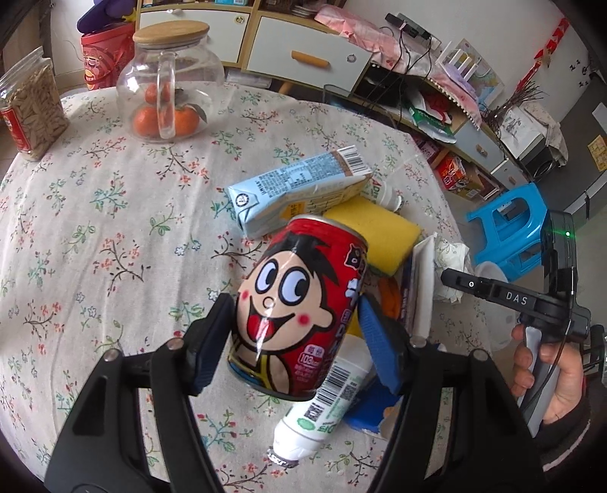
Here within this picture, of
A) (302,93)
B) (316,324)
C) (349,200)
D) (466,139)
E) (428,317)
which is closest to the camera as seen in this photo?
(316,324)

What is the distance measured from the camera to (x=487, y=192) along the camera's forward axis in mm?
1171

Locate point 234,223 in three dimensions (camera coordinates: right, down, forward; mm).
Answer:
(-55, -13, 208)

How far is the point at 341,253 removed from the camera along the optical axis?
101 millimetres

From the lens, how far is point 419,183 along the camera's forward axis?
350 millimetres

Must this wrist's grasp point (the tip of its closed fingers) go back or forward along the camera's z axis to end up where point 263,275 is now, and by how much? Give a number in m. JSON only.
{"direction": "back", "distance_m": 0.031}

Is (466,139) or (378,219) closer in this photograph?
(378,219)

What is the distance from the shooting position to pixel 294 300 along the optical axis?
0.092m

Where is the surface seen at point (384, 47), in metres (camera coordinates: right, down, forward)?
(0.298, -0.633, 0.533)

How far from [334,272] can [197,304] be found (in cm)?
11.8

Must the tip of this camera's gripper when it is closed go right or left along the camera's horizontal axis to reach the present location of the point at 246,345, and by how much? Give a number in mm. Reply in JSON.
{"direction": "left", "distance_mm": 20}

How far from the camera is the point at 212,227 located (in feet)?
0.643

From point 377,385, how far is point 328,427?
64 millimetres

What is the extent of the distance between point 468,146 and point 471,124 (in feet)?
0.473

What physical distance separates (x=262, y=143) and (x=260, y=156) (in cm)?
2.4

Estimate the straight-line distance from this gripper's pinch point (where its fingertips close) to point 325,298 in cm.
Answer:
4.0

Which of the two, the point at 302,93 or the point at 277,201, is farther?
the point at 302,93

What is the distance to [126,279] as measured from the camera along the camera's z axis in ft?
0.492

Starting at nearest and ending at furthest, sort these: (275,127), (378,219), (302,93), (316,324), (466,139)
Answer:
(316,324) → (378,219) → (275,127) → (302,93) → (466,139)

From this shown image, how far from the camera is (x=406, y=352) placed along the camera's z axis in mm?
67

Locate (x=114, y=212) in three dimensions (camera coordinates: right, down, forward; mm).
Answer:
(-167, -24, 168)

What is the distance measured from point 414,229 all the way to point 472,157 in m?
1.160

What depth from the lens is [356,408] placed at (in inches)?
5.69

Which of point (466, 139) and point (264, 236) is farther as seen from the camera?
point (466, 139)

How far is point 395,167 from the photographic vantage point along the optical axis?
13.49 inches

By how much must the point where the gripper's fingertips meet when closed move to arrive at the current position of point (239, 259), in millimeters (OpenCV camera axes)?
(-47, -17, 66)

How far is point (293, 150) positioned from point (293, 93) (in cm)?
60.8
